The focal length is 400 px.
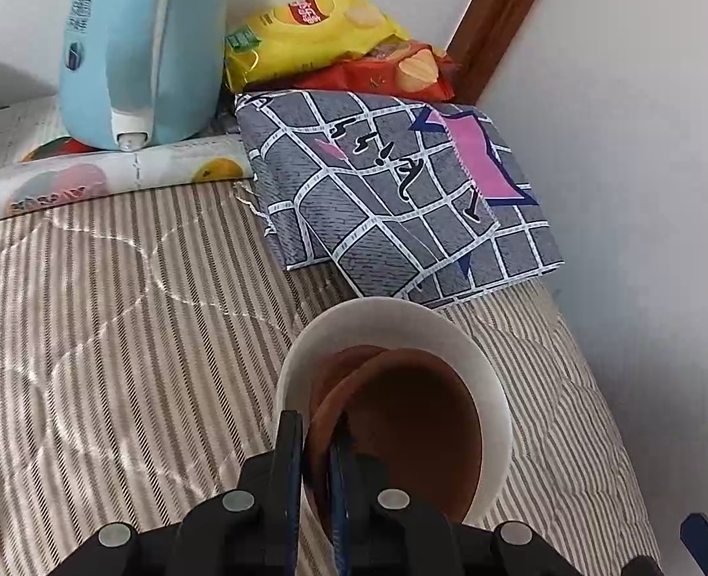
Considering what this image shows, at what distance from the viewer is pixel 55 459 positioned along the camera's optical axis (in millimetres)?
146

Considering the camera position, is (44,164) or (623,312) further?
(623,312)

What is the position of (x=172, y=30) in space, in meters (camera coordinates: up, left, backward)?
(0.183, 0.118, -0.213)

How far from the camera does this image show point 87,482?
0.147m

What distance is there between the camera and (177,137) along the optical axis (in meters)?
0.283

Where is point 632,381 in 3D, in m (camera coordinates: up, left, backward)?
(-0.105, -0.354, -0.400)

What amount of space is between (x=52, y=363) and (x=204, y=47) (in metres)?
0.250

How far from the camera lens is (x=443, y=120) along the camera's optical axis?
32.4 centimetres

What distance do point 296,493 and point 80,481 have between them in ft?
0.487

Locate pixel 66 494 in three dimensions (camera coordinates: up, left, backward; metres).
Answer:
(-0.100, 0.141, -0.139)

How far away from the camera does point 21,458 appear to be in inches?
5.37

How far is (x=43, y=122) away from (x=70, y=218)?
5.89 inches

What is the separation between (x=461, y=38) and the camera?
48.3cm

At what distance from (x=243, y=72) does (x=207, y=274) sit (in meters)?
0.197

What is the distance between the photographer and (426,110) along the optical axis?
0.316 meters

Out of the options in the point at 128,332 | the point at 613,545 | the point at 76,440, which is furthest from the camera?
the point at 613,545

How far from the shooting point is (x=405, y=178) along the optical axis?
0.304 metres

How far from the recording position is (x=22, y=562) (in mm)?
106

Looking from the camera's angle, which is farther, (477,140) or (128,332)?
(477,140)

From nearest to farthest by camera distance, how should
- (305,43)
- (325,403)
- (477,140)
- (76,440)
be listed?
(325,403) → (76,440) → (305,43) → (477,140)

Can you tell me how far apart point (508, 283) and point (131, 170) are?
12.62 inches

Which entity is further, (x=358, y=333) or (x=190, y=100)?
(x=190, y=100)

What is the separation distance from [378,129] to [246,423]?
0.232m
